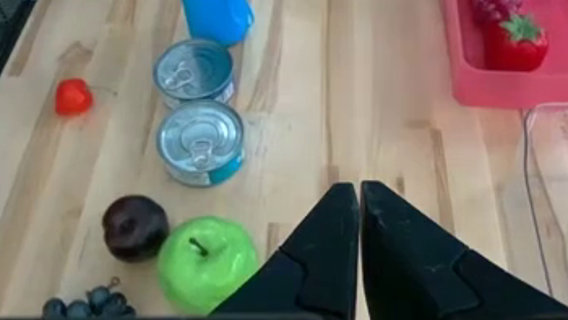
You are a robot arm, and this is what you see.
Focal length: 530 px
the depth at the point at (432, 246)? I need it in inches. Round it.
That's 3 inches.
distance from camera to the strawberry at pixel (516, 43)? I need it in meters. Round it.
Roughly 0.53 meters.
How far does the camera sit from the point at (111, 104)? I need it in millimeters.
Depth: 585 millimeters.
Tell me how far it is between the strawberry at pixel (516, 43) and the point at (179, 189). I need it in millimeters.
Straight line: 379 millimeters.
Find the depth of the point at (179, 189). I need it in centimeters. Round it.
I'd say 53 centimeters.
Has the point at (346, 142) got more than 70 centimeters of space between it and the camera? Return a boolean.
False
